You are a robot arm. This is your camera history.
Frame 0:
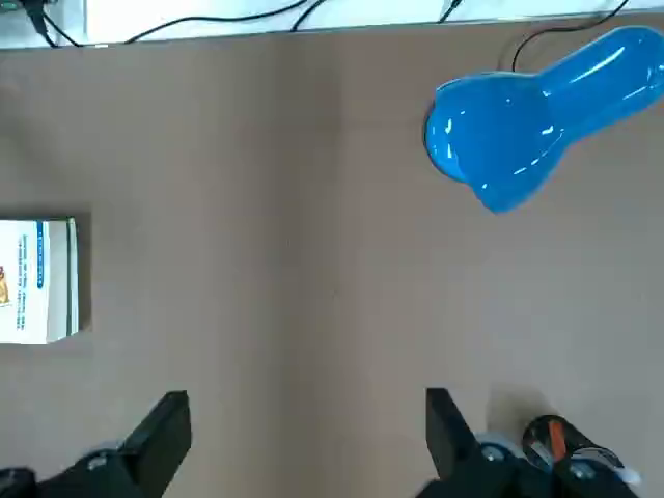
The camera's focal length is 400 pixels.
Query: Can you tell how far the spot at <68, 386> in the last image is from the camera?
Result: Depth: 0.596 metres.
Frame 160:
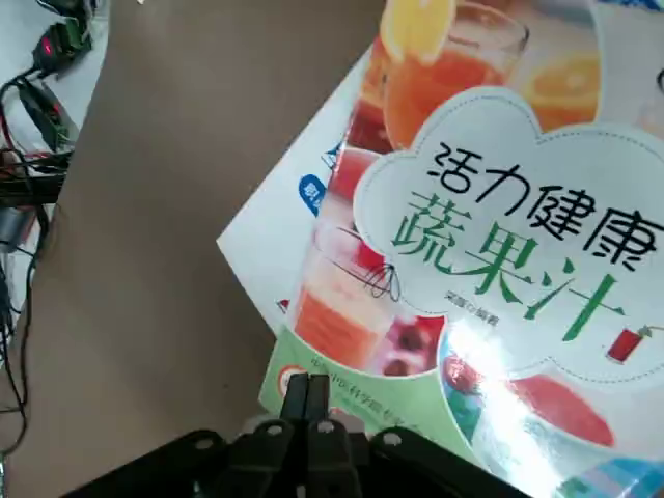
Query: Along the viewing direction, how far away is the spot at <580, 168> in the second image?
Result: Somewhere near 0.139 metres.
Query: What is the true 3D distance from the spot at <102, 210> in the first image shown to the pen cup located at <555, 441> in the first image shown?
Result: Roughly 0.715 metres.
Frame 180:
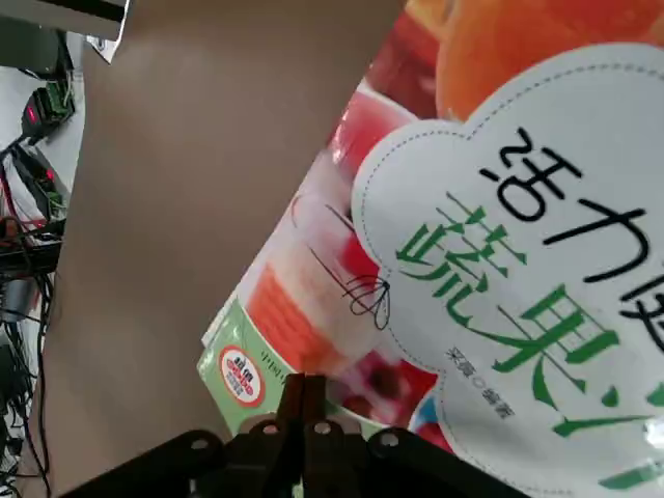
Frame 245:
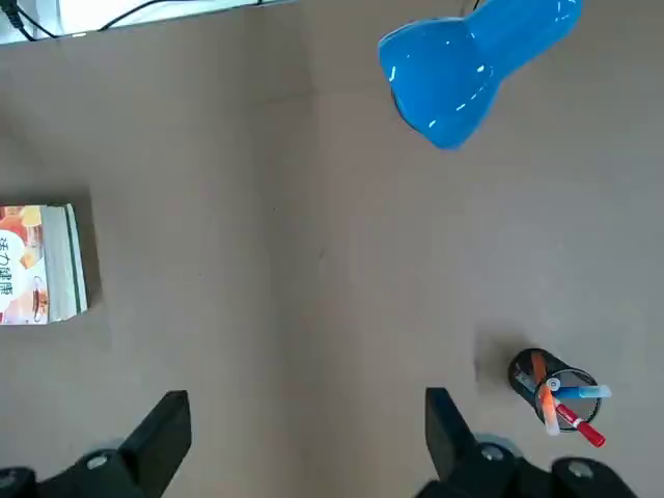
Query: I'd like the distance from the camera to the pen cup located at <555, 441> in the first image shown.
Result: Estimated at 0.536 metres.
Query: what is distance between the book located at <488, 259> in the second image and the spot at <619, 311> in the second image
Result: Roughly 0.047 metres in a straight line.
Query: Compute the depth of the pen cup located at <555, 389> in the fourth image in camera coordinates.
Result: The depth is 0.528 metres.
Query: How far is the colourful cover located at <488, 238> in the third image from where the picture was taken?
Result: The colourful cover located at <488, 238> in the third image sits about 0.109 metres away.
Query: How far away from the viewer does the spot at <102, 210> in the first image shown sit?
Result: About 0.586 metres.
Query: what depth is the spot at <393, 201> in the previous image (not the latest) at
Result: About 0.125 metres from the camera.
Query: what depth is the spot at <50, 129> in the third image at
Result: Roughly 0.386 metres.
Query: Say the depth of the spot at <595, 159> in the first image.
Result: 0.572 metres or so.
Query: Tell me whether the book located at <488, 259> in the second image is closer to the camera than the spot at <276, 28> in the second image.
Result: Yep.
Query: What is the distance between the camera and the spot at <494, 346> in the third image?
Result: Maybe 0.115 metres.
